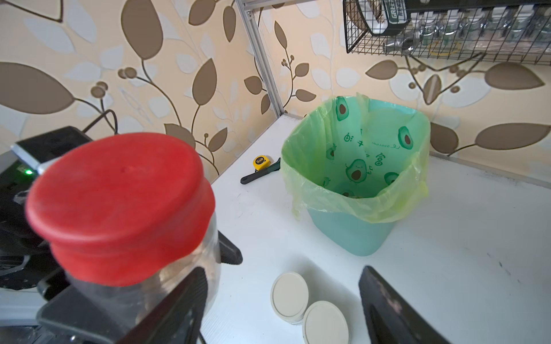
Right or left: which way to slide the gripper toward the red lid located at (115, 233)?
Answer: Left
